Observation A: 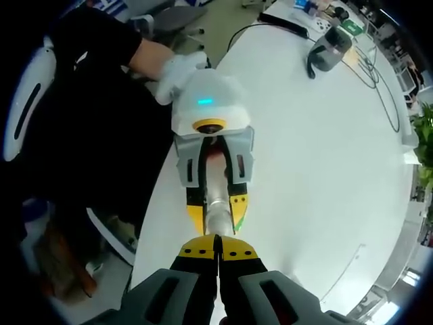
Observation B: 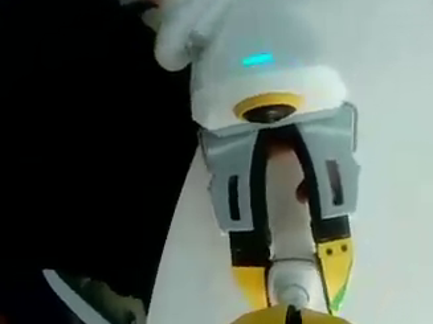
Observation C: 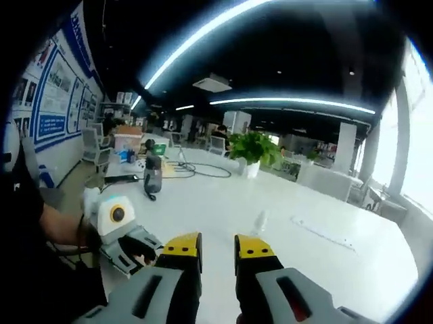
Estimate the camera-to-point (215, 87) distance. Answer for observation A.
From where the picture was taken, point (215, 87) is about 94 millimeters away.
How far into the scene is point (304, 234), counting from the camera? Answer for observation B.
From where the picture was taken, point (304, 234) is about 224 millimeters away.
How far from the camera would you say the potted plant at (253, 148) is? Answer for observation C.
The z-distance from the camera to the potted plant at (253, 148) is 869 millimeters.
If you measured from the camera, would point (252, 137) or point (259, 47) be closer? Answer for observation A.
Looking at point (252, 137) and point (259, 47), what sits nearer the lens is point (252, 137).
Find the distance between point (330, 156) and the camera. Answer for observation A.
The camera is separated from point (330, 156) by 239 millimeters.
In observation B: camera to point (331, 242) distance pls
The estimated depth of point (331, 242) from the camera is 144 millimeters.
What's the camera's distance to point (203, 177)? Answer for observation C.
Looking through the camera, point (203, 177) is about 833 millimeters away.
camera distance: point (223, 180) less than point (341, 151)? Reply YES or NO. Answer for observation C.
YES.
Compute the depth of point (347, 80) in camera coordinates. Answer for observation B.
Looking through the camera, point (347, 80) is about 218 millimeters away.
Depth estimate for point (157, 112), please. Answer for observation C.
The range from the camera to point (157, 112) is 5113 millimeters.
